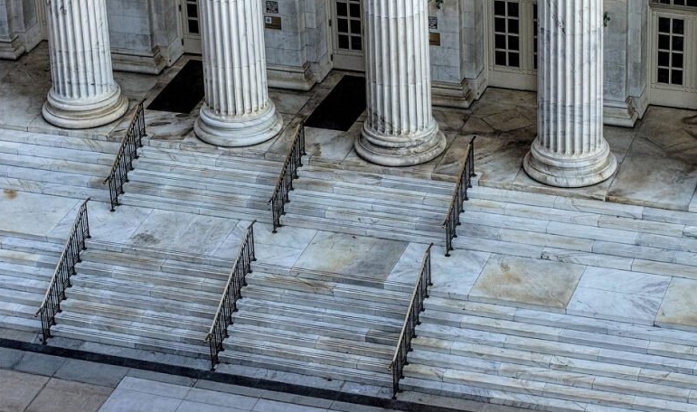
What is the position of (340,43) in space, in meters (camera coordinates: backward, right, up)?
(-41.28, -0.18, 3.67)

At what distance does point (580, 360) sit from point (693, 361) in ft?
6.55

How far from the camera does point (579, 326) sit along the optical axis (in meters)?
33.1

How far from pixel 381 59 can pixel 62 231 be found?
7.34 m

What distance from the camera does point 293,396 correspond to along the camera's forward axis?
3331 centimetres

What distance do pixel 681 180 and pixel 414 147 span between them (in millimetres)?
5365

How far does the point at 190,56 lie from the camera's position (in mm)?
42472

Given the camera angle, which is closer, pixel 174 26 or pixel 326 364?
pixel 326 364

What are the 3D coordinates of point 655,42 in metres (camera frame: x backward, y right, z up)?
(-38.63, 6.51, 3.45)

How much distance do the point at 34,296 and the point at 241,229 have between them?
431 centimetres

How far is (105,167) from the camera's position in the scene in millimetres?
38627

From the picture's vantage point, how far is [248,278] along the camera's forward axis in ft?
116

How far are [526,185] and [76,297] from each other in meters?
9.15

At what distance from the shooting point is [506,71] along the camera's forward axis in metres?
40.2

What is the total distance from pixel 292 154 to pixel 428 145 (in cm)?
279

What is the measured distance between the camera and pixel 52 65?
39191 millimetres

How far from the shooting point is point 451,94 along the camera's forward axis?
1560 inches

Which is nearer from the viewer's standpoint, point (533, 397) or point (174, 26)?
point (533, 397)

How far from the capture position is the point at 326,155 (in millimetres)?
37813

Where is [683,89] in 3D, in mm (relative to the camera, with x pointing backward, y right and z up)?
(-38844, 7139, 2473)
